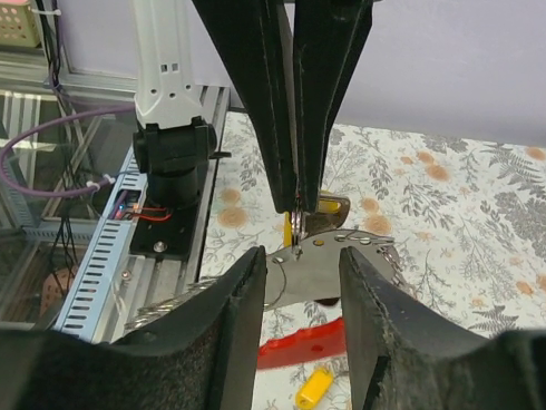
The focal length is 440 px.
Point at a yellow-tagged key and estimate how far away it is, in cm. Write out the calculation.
Position in the image: (308, 397)
Edges: (299, 408), (329, 371)
Span in the image = sqrt((329 - 299)**2 + (408 - 371)**2) = 48 px
Physical span ~ 4.6 cm
Depth = focal length * physical span / span in the image = 440 * 4.6 / 48 = 42.2 cm
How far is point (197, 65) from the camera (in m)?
0.78
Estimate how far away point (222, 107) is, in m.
0.76
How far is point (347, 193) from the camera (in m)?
0.66
